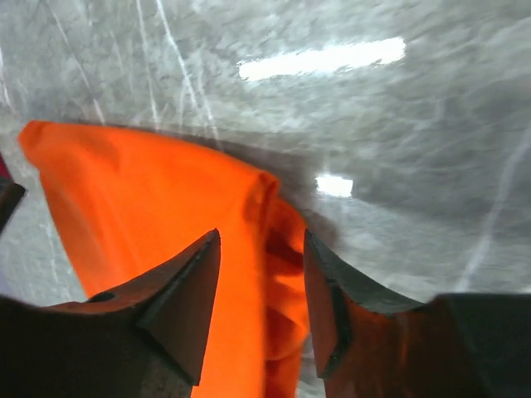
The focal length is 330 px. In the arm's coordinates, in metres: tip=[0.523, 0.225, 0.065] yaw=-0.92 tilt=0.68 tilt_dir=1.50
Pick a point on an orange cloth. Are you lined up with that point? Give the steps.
Orange cloth: pixel (133, 195)
Going straight down, the gripper lands at: (303, 202)
Gap right in the picture ≈ -0.110 m
Gap up in the picture ≈ -0.011 m, after correcting for the viewing angle (in raw pixels, the point is above the landing spot)
Picture right, in the arm's axes = (cos(yaw), sin(yaw)) = (cos(-0.92), sin(-0.92)) = (0.606, -0.796)
Picture up, in the arm's axes = (-sin(yaw), cos(yaw)) = (0.796, 0.606)
Move = gap right × picture right + gap up × picture up = -0.110 × (0.606, -0.796) + (-0.011) × (0.796, 0.606) = (-0.075, 0.081) m
Target = tip + move = (0.523, 0.225) + (-0.075, 0.081) = (0.448, 0.306) m
Length of the move = √((-0.075)² + 0.081²) = 0.110 m
Lined up (within 0.02 m)? 0.110 ≥ 0.02, so no
